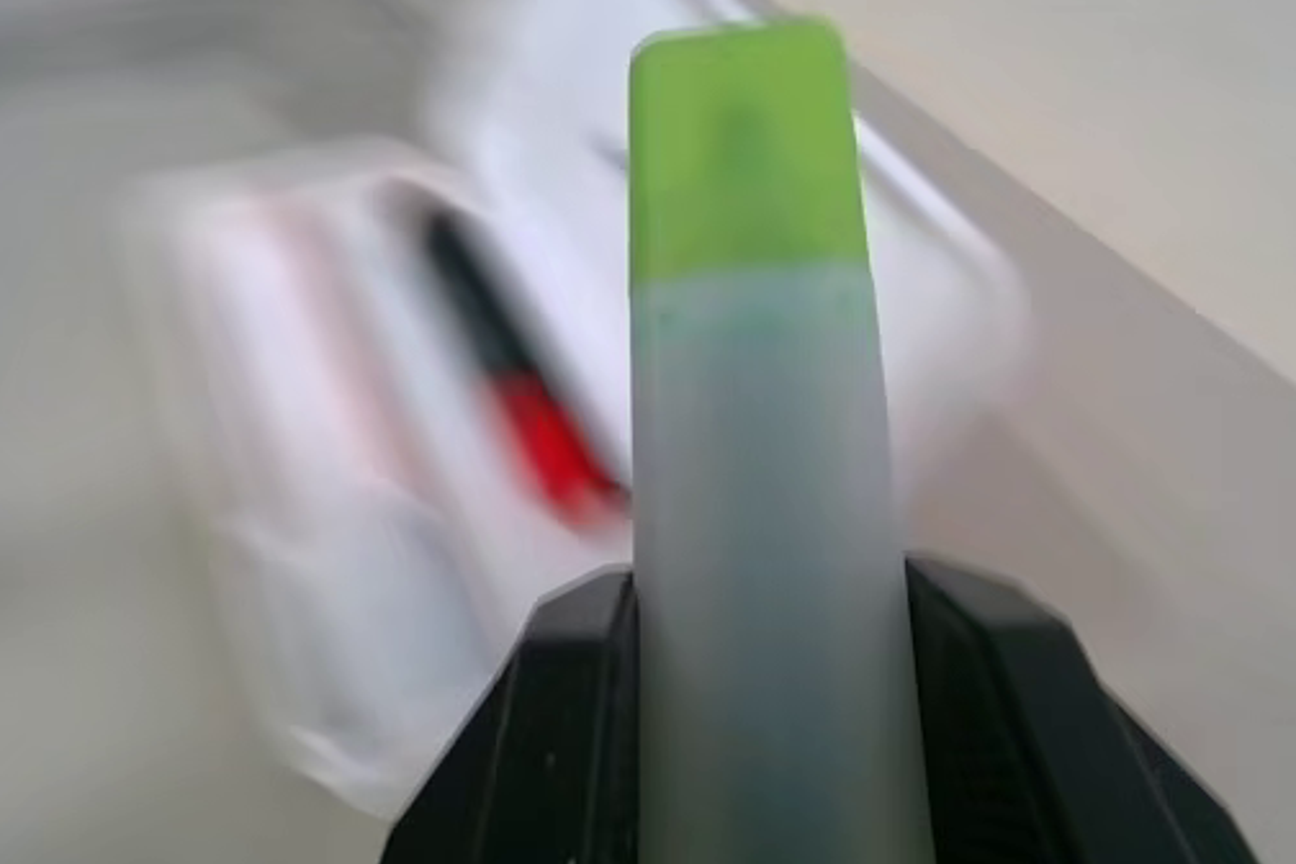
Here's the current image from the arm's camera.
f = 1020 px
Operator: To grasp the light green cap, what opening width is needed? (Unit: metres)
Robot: ~0.022 m
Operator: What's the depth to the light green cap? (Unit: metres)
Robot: ~0.100 m
